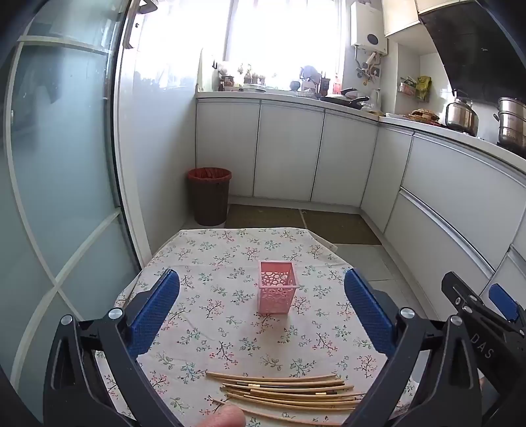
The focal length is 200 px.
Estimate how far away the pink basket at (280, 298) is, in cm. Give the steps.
Actual size ≈ 7.4 cm
Edges: (258, 287), (297, 287)
Apparent size = 297 - 258 = 39 px
Distance from the camera = focal length * actual size / apparent size = 200 * 7.4 / 39 = 37.9 cm
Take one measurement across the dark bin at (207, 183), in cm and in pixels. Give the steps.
Actual size ≈ 22.4 cm
Edges: (189, 196), (227, 196)
Apparent size = 227 - 189 = 38 px
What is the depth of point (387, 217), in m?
1.048
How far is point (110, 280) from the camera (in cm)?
36.5
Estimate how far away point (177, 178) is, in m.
1.006
